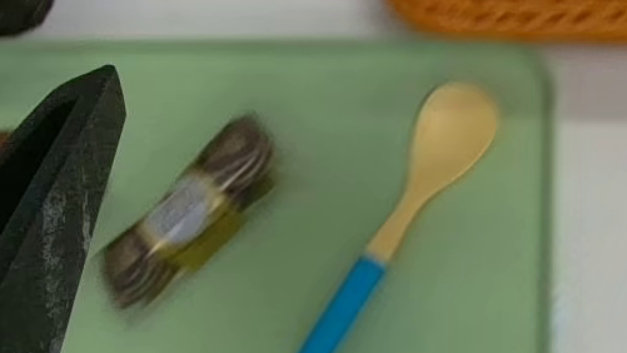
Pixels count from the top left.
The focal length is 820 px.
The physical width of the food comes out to 41 millimetres.
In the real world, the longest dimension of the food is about 114 millimetres.
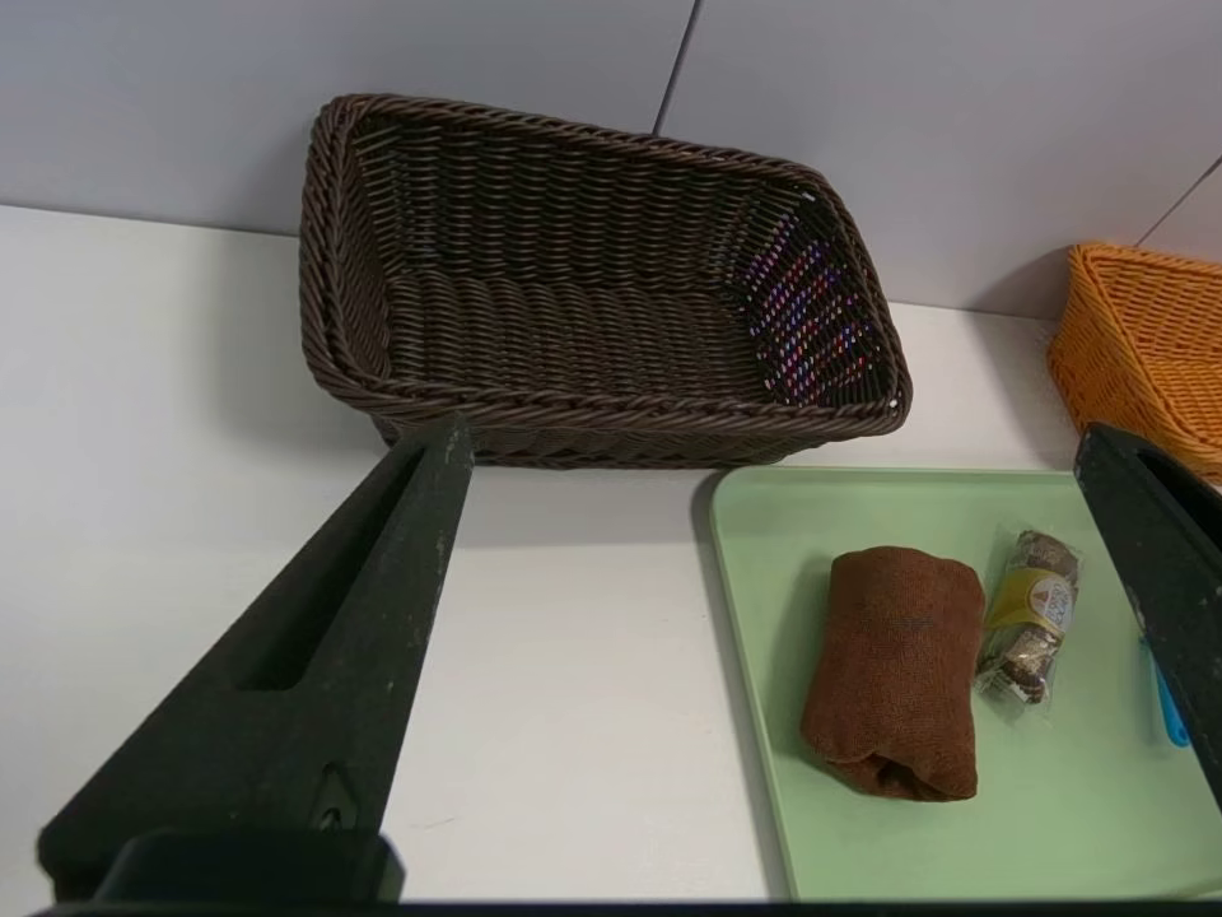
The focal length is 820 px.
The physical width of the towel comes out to 78 millimetres.
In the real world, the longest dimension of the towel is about 111 millimetres.
